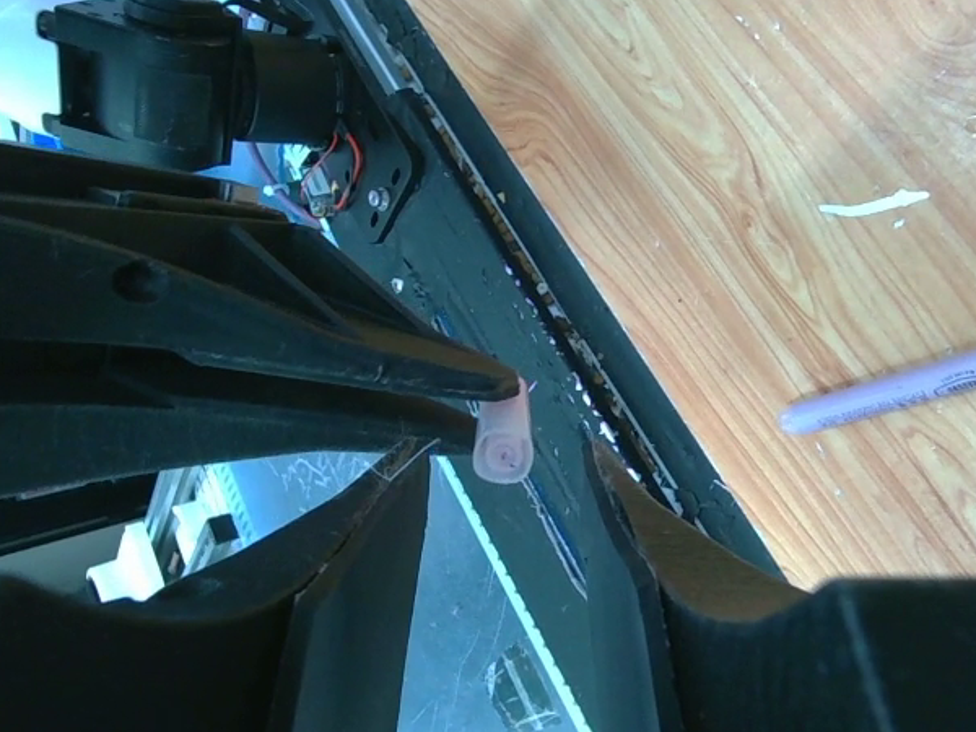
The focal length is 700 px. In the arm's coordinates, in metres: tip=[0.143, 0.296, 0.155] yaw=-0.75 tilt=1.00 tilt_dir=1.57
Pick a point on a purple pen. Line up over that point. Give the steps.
Purple pen: at (923, 389)
Spot straight below the gripper: (813, 364)
Offset right in the picture ≈ 0.039 m
Offset up in the picture ≈ -0.001 m
Picture right, in the arm's axes = (cos(yaw), sin(yaw)) = (cos(-0.75), sin(-0.75)) = (0.732, -0.682)
Picture up, in the arm's axes = (-sin(yaw), cos(yaw)) = (0.682, 0.732)
Move = offset right · picture right + offset up · picture up = 0.039 · (0.732, -0.682) + (-0.001) · (0.682, 0.732) = (0.028, -0.027) m
New position = tip + move = (0.143, 0.296) + (0.028, -0.027) = (0.171, 0.269) m
Length of the move = √(0.028² + (-0.027)²) = 0.039 m
Already lined up (within 0.02 m)? 0.039 ≥ 0.02, so no
